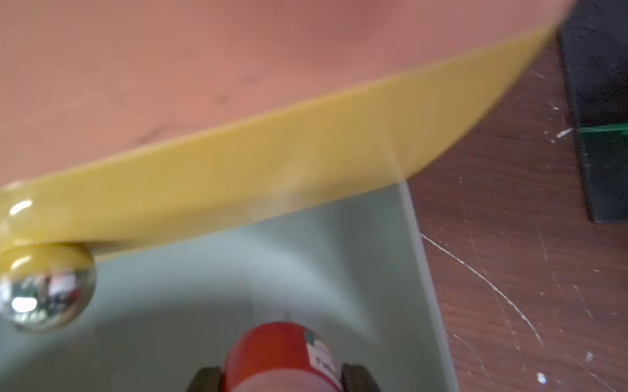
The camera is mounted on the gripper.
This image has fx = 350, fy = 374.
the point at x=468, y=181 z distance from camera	9 inches.
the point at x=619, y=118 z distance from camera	9 inches.
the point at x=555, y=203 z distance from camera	9 inches.
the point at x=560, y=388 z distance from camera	9 inches.
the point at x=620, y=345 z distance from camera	9 inches.
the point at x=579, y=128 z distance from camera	9 inches.
